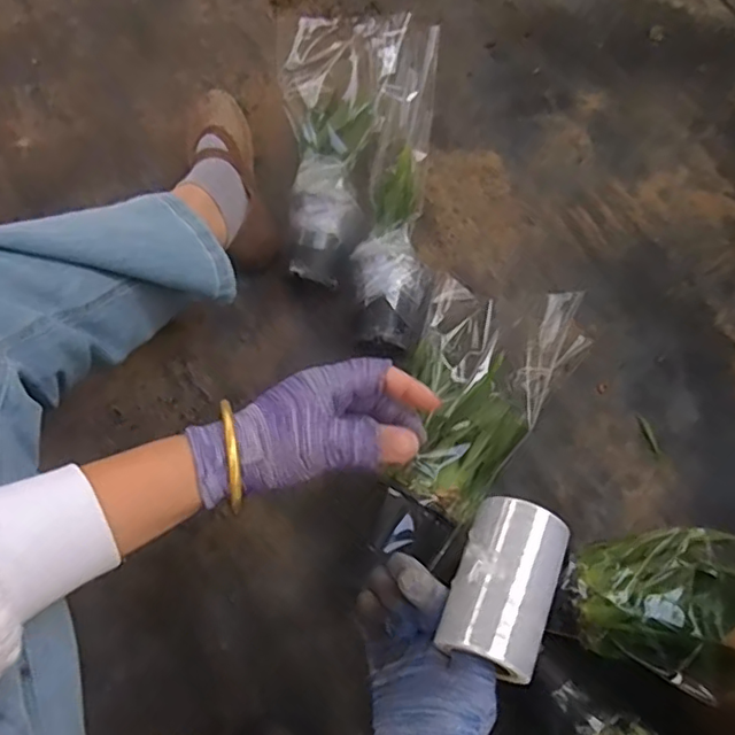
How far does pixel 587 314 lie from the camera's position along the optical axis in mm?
766

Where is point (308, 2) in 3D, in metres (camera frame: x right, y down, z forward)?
(-0.084, -0.520, 0.930)

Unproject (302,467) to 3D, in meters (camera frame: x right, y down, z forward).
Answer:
(-0.038, 0.059, 0.382)

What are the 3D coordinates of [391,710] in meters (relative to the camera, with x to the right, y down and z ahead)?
(0.015, 0.221, 0.421)

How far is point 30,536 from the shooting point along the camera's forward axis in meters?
0.327

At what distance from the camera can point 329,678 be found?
0.633 m

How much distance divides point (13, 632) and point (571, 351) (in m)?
0.577

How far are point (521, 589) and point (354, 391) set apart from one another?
0.163 metres

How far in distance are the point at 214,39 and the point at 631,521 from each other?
0.832 metres

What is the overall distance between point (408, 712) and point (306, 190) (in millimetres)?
550

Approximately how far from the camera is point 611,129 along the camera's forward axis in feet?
2.729

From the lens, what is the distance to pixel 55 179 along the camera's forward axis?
86.3 centimetres

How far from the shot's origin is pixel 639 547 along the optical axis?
57.3 centimetres

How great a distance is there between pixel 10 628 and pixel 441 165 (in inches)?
27.75

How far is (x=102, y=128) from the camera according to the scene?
883 millimetres

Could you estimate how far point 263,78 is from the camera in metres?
0.902

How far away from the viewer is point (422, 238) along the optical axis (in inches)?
31.85

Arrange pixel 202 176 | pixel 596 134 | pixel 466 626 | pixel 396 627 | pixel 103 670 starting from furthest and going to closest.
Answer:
pixel 596 134
pixel 202 176
pixel 103 670
pixel 396 627
pixel 466 626

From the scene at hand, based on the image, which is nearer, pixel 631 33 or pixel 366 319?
pixel 366 319

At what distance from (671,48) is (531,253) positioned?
360 mm

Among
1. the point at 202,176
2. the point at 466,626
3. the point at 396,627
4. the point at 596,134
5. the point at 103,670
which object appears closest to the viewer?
the point at 466,626

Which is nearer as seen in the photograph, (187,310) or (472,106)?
(187,310)

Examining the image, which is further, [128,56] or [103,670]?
[128,56]
